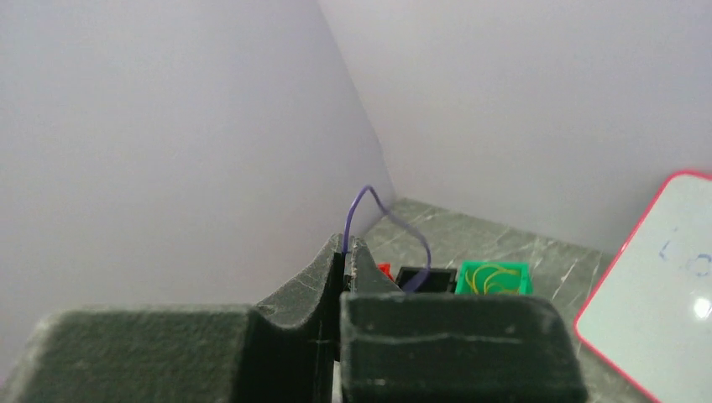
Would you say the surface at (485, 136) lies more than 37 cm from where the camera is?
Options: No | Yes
Yes
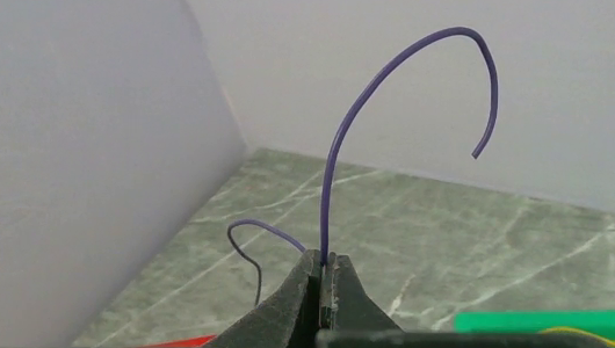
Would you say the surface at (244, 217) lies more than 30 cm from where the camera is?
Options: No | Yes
Yes
